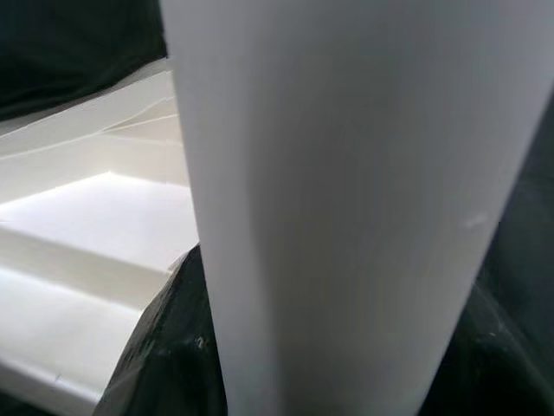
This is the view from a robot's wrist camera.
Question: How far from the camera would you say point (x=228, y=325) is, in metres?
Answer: 0.061

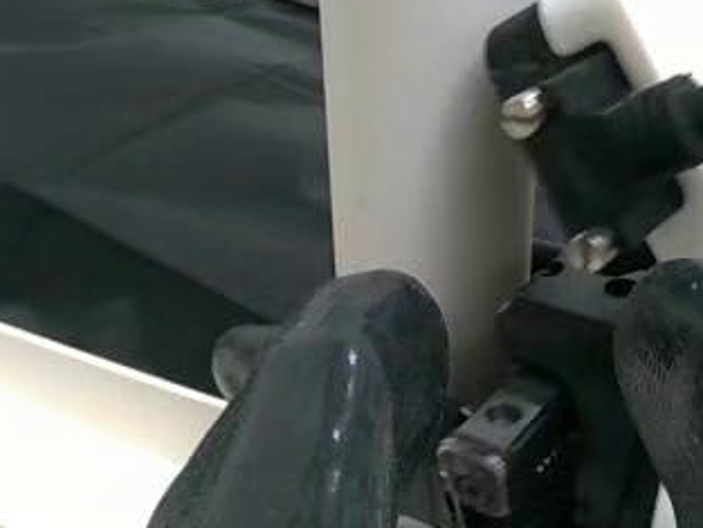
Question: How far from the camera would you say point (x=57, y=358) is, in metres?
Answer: 0.251

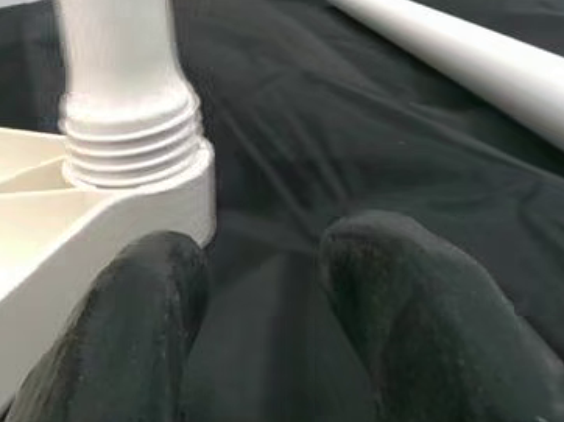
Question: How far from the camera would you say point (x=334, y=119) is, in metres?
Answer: 0.298

